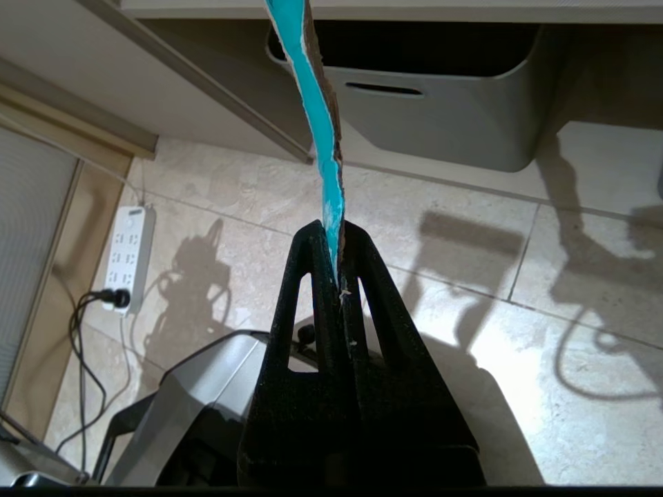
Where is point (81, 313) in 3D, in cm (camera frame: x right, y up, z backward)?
(-61.8, -15.9, -105.1)

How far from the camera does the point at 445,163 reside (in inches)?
27.16

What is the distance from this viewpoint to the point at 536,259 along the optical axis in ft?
2.153

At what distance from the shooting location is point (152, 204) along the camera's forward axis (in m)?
0.992

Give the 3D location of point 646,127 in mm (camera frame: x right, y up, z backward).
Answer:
(391, 151, -588)

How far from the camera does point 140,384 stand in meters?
0.944

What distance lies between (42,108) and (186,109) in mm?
319

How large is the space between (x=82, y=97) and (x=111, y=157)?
0.208 m

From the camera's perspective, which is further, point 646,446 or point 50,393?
point 50,393

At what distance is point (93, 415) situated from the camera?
98.5 cm

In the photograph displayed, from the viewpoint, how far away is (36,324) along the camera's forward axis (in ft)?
3.159

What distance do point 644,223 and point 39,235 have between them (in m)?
1.077

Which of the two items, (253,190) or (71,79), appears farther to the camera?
(253,190)

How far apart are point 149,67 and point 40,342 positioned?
78.9 centimetres

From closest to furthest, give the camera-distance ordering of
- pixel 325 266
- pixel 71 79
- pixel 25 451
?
1. pixel 325 266
2. pixel 25 451
3. pixel 71 79

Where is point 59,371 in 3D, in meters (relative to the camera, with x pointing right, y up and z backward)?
(-0.677, -0.304, -1.050)

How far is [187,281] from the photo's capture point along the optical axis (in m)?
0.920

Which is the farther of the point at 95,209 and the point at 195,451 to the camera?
the point at 95,209

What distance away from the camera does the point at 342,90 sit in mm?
501

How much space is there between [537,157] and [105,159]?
0.874 m

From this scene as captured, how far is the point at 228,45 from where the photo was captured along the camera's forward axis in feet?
1.804

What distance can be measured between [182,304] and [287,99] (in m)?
0.483

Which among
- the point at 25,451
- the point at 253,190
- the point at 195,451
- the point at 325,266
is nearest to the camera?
the point at 325,266
